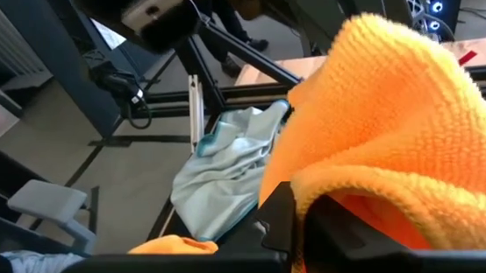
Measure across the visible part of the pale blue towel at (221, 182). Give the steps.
Physical size ~ 27.7 cm
Edge pixels: (189, 230), (276, 102)
Size in the image = sqrt((276 - 189)**2 + (230 - 102)**2) = 155 px
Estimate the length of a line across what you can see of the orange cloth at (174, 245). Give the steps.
Physical size ~ 9.4 cm
Edge pixels: (142, 245), (215, 245)
Size in the image = 215 - 142 = 73 px
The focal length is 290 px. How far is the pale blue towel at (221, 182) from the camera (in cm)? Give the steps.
Distance = focal length * physical size / size in the image = 290 * 27.7 / 155 = 51.8 cm
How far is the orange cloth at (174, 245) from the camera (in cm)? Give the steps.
Distance = focal length * physical size / size in the image = 290 * 9.4 / 73 = 37.3 cm
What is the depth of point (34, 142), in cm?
270.6
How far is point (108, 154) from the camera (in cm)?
223.4
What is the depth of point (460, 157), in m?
0.076
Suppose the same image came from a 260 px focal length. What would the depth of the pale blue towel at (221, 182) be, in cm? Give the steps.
Distance = focal length * physical size / size in the image = 260 * 27.7 / 155 = 46.5 cm
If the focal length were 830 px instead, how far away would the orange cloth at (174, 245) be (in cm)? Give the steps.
Distance = focal length * physical size / size in the image = 830 * 9.4 / 73 = 106.9 cm
